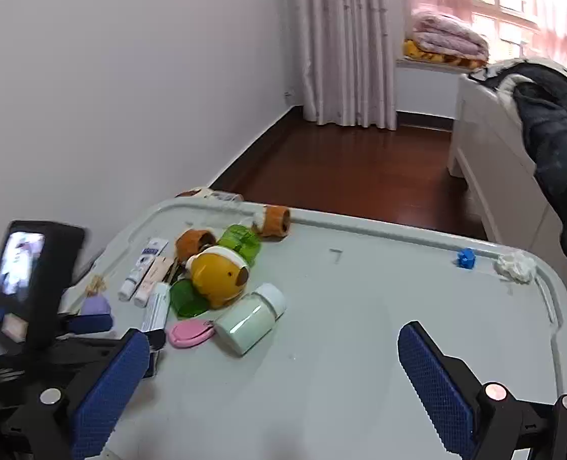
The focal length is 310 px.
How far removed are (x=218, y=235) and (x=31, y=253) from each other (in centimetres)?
29.8

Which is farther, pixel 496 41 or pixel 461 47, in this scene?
pixel 496 41

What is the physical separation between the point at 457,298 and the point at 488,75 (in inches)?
37.51

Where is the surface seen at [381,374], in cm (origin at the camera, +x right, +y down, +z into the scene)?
(9.0, 13.0, 25.0)

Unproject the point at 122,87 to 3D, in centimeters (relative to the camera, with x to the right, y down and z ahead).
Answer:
(-40.3, -36.7, 65.3)

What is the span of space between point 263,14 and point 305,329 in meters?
1.58

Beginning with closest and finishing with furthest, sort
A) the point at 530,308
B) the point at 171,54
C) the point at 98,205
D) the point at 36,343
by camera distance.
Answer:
the point at 36,343 → the point at 530,308 → the point at 98,205 → the point at 171,54

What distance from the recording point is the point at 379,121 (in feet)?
5.85

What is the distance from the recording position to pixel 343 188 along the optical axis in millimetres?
1295

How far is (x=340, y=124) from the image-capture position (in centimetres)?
184.8

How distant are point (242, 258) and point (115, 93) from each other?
0.60m

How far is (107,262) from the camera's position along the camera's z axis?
0.39m

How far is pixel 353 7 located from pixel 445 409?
1900 mm

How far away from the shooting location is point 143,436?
0.676 ft

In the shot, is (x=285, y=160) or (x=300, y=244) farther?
(x=285, y=160)

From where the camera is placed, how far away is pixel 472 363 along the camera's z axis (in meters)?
0.24

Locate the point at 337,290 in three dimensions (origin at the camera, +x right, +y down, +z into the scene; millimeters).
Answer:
(60, 67, 337)

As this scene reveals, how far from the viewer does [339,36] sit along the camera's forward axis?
4.909 feet

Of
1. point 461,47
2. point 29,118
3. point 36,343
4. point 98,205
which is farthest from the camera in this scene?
point 461,47

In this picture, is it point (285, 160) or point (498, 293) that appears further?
point (285, 160)

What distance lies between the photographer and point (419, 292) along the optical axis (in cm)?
32.1

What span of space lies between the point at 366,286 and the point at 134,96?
73.7cm

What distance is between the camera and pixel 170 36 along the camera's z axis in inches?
30.08
